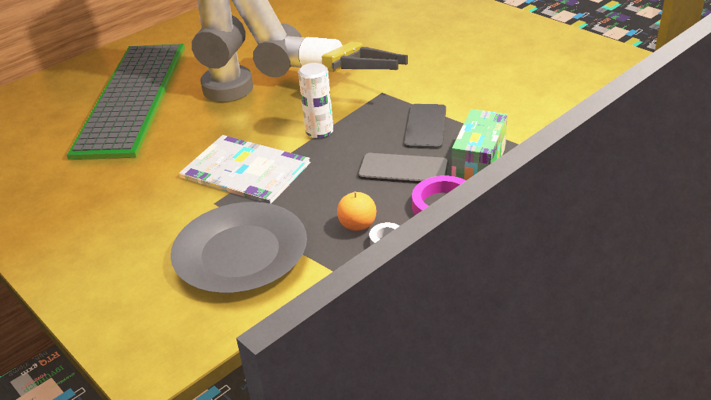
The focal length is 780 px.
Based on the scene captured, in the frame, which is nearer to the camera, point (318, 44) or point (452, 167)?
point (452, 167)

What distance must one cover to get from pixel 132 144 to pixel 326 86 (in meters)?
0.380

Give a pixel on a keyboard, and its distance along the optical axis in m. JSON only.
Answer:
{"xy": [128, 103], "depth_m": 1.567}

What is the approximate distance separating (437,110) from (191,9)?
0.792 m

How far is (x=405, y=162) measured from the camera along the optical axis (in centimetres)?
136.0

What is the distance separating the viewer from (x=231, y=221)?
1.261 metres

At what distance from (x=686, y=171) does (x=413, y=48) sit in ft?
3.004

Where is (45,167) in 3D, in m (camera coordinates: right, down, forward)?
(-0.571, -0.061, 1.437)

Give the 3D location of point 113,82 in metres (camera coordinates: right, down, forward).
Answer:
(-0.511, -0.248, 1.643)

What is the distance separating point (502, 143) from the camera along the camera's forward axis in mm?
1350

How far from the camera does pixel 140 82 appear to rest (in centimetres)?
163.2

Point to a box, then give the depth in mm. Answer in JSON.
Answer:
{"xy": [478, 143], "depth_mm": 1281}

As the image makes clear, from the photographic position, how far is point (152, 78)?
1.642 m

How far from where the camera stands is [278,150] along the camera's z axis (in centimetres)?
141.1

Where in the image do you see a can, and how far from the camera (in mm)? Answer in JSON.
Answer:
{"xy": [316, 100], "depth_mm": 1396}

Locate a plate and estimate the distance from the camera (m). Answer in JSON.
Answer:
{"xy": [238, 247], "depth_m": 1.217}

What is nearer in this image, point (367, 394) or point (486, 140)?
point (367, 394)

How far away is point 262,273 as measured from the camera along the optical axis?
115.9 centimetres

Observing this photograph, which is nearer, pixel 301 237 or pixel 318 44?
pixel 301 237

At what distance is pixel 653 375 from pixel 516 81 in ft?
2.144

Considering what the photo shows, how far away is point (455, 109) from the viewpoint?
1.501 metres
